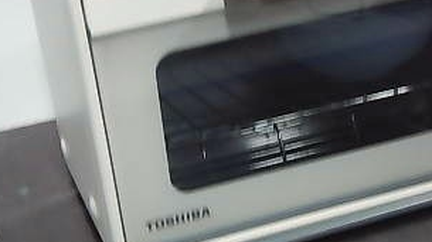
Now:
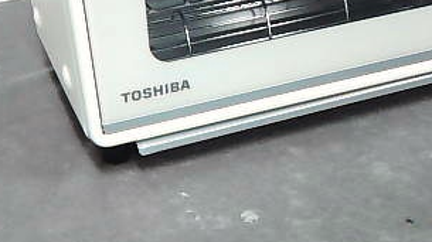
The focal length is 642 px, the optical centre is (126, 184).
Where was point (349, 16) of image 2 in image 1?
[359, 139]
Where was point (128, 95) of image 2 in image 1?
[152, 224]
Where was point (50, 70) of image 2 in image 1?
[76, 192]
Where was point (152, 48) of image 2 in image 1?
[173, 180]
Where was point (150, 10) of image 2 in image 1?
[170, 145]
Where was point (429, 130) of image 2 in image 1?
out of view
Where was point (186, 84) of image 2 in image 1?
[206, 211]
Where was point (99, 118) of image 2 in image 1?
out of view
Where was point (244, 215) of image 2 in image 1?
out of view
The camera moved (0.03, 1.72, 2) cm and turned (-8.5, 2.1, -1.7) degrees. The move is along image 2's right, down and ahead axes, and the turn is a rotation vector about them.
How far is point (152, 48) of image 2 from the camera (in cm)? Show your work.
In image 1: (173, 180)
Lens distortion: small
With the camera's turn undone = (173, 180) rotated by (8.5, -2.1, 1.7) degrees = (151, 85)
Parallax in y = 85 − 48 = 37 px
Pixels from centre = 85 − 184 = -99 px
Depth = (focal length × move down − pixels from centre × move ahead) ÷ parallax = (642 × 1.72 − (-99) × 2) ÷ 37 = (1104.24 − (-198)) ÷ 37 = 1302.24 ÷ 37 = 35.2 cm
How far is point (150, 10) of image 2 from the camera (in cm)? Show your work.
In image 1: (170, 145)
Lens distortion: small
With the camera's turn undone = (170, 145) rotated by (8.5, -2.1, 1.7) degrees = (150, 49)
Parallax in y = 49 − 10 = 39 px
Pixels from centre = 49 − 184 = -135 px
Depth = (focal length × move down − pixels from centre × move ahead) ÷ parallax = (642 × 1.72 − (-135) × 2) ÷ 39 = (1104.24 − (-270)) ÷ 39 = 1374.24 ÷ 39 = 35.2 cm
